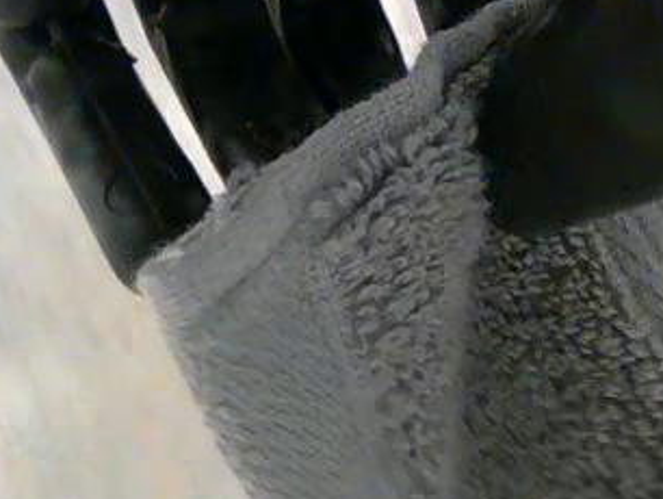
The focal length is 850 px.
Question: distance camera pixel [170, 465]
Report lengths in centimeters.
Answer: 53.9

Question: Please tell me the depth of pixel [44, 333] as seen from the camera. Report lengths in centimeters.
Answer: 60.7

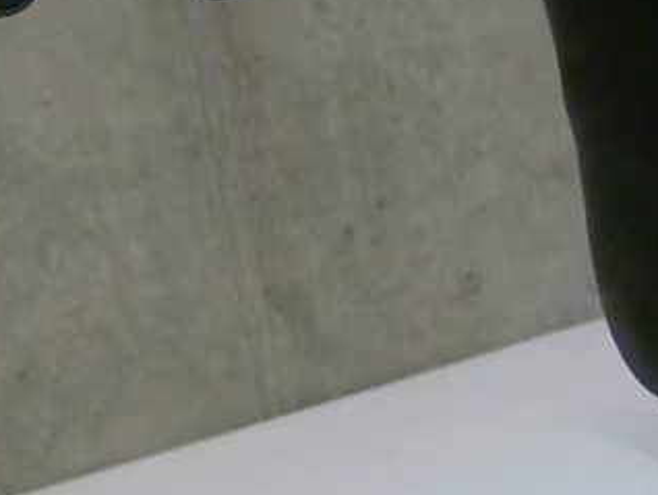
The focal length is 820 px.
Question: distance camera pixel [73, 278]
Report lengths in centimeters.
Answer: 66.4

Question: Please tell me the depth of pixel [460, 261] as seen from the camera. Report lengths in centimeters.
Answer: 79.5

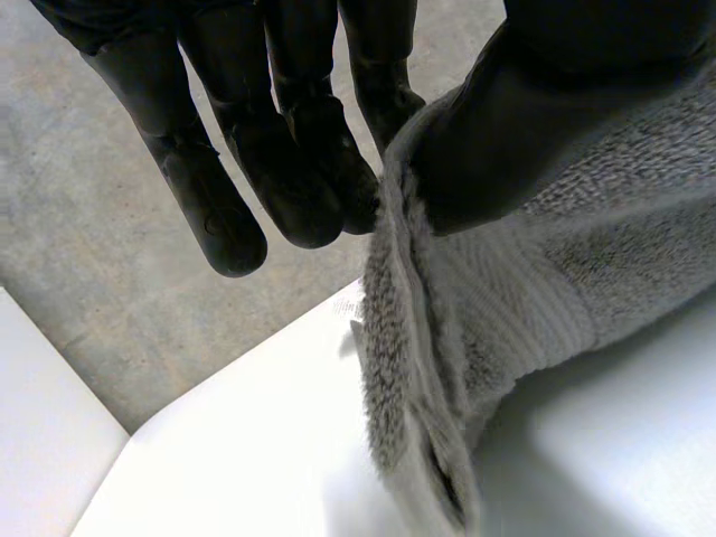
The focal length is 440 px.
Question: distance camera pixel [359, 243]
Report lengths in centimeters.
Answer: 61.1

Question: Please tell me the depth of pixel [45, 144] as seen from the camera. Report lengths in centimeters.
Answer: 51.9

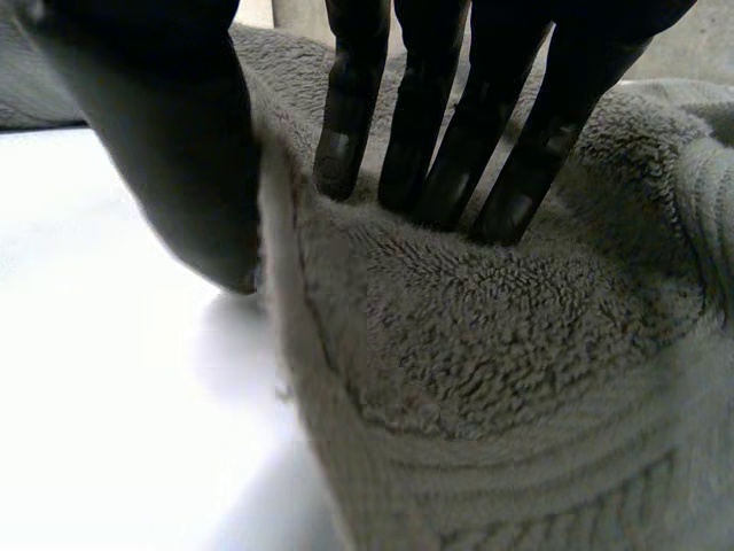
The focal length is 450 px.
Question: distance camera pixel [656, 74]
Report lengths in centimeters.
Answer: 54.0

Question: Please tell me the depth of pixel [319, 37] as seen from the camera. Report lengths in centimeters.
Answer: 81.3

